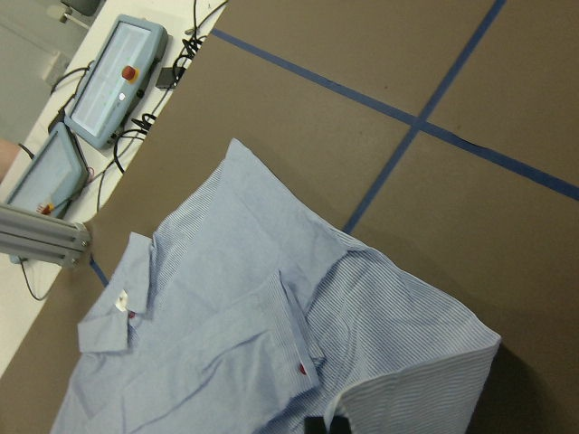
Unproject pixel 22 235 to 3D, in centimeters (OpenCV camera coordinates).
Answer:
(-38.4, 2.9, 59.7)

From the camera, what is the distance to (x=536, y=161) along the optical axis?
0.343 metres

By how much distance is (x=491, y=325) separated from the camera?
12.82 inches

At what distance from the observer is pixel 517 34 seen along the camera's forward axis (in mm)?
383

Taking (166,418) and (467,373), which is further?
(166,418)

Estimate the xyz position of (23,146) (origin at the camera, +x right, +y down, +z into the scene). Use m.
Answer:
(-0.761, -0.196, 1.187)

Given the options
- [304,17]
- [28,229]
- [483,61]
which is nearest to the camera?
[483,61]

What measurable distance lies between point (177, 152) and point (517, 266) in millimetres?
468

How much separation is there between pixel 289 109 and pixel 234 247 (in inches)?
7.13

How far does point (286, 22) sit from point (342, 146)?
0.227 meters

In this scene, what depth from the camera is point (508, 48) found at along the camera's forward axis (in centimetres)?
38.3

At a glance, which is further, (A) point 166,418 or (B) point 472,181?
(A) point 166,418

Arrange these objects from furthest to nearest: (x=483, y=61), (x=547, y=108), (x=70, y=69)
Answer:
(x=70, y=69) > (x=483, y=61) > (x=547, y=108)

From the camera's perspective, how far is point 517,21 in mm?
386

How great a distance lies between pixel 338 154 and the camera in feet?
1.492

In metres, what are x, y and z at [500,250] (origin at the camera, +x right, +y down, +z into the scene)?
(0.170, 0.028, 0.338)

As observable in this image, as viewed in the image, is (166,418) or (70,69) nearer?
(166,418)

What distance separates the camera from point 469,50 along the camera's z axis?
1.327ft

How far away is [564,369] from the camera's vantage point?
293 mm

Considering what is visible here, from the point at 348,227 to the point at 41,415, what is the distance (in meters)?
0.552

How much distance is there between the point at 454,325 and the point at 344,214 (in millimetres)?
149

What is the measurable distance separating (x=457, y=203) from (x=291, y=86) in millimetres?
262

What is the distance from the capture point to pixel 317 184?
1.505 ft
